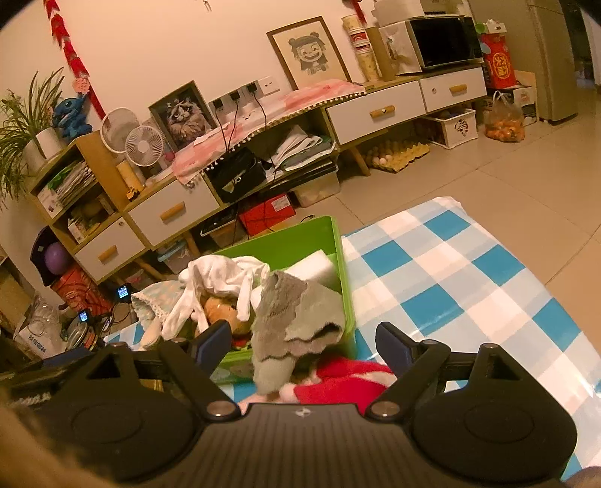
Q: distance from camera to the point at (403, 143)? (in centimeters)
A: approx. 126.2 cm
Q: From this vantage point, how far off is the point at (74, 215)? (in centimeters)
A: approx. 95.8 cm
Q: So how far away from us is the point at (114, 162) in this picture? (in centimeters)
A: approx. 99.4 cm
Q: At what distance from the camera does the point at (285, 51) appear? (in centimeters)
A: approx. 101.8 cm
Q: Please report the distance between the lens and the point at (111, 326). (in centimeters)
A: approx. 111.7 cm
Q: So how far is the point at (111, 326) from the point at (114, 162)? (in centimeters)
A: approx. 78.0 cm
